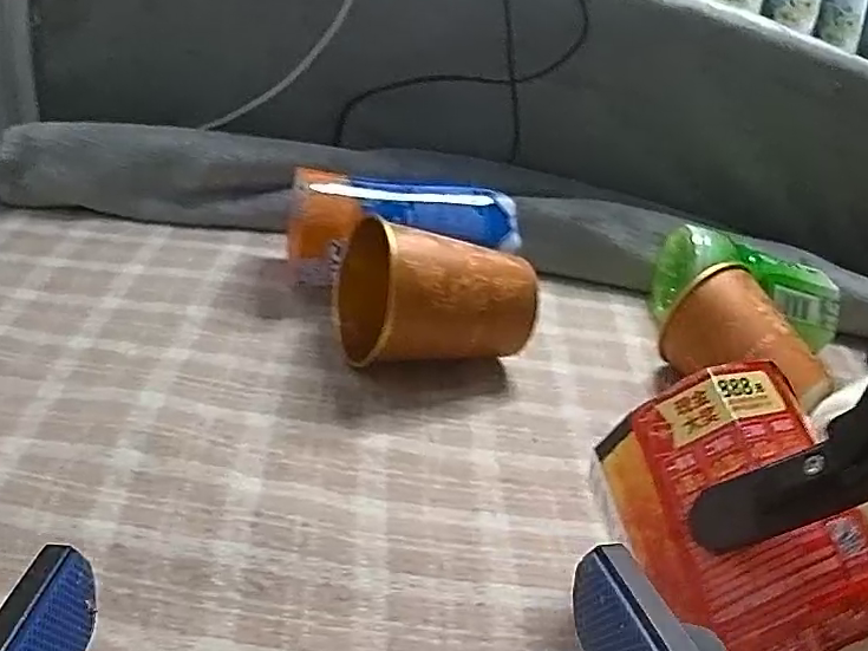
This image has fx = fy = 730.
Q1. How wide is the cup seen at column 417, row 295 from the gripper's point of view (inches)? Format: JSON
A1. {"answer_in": 2}

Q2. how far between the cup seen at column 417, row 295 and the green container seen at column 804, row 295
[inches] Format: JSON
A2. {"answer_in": 10}

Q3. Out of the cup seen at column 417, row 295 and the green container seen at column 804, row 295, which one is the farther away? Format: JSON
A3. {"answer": "green container"}

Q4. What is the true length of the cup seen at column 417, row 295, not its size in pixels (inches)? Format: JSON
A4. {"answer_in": 4}

